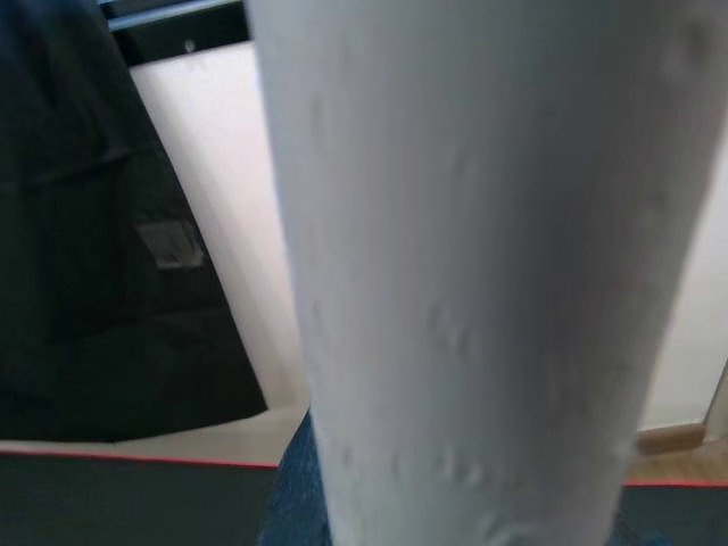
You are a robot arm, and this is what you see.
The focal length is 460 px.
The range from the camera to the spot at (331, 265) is 7cm.
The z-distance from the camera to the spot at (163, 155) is 47cm.
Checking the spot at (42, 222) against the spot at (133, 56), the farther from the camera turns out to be the spot at (42, 222).
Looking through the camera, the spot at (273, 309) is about 64cm away.
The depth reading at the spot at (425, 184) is 6cm.
